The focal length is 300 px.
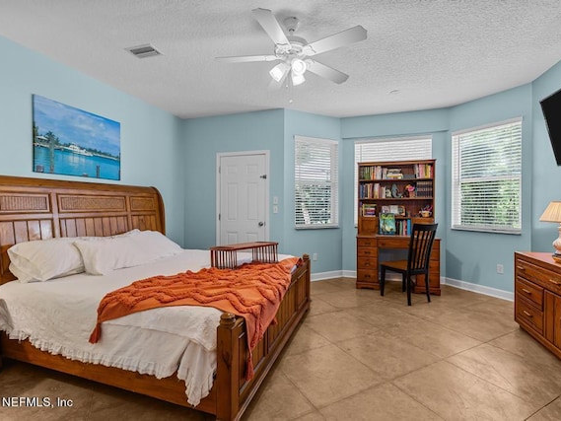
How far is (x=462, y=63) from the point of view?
10.6 ft

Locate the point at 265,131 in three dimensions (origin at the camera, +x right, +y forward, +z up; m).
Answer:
(-0.24, 4.81, 1.27)

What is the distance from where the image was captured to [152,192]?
4.29 metres

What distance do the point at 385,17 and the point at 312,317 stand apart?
296cm

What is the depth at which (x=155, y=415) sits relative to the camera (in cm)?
182

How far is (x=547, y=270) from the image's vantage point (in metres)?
2.63

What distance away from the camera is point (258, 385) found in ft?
6.54

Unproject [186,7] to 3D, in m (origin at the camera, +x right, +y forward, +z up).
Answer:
(-0.71, 2.26, 1.54)

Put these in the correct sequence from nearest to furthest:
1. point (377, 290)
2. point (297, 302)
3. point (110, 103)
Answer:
point (297, 302), point (110, 103), point (377, 290)

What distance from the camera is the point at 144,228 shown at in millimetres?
4036

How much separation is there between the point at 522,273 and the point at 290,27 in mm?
3214

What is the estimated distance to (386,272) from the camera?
16.7ft

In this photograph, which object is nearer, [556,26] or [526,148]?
[556,26]

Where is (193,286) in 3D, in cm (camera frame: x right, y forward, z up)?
(-62, 213, -54)

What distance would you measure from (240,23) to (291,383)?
9.23ft

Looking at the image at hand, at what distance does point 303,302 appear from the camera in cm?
344

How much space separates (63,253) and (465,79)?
184 inches

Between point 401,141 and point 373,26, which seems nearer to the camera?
point 373,26

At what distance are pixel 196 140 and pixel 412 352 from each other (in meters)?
4.36

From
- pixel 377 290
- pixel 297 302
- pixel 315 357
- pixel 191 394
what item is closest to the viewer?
pixel 191 394

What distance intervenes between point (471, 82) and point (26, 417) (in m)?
5.20

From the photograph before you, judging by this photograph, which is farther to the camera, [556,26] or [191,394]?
[556,26]

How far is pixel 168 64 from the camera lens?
125 inches
